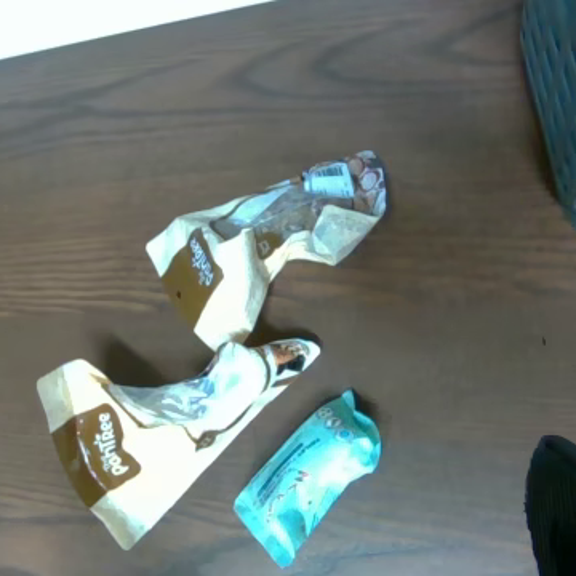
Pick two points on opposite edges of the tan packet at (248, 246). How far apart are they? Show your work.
Real size ≈ 21.6 cm
Opposite edges: (177, 305), (366, 152)
Apparent size = √((366 − 177)² + (305 − 152)²) = 243 px
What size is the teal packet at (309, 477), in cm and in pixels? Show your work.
Real size ≈ 11.4 cm
Opposite edges: (256, 538), (364, 416)
Apparent size = √((364 − 256)² + (538 − 416)²) = 163 px
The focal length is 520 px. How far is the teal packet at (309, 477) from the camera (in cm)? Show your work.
Distance from the camera = focal length × real size / apparent size = 520 × 11.4 / 163 = 36.4 cm
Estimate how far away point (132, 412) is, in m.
0.41
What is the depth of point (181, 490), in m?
0.42
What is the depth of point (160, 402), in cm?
39.4
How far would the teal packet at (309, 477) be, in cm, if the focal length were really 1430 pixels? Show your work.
Distance from the camera = focal length × real size / apparent size = 1430 × 11.4 / 163 = 100.0 cm
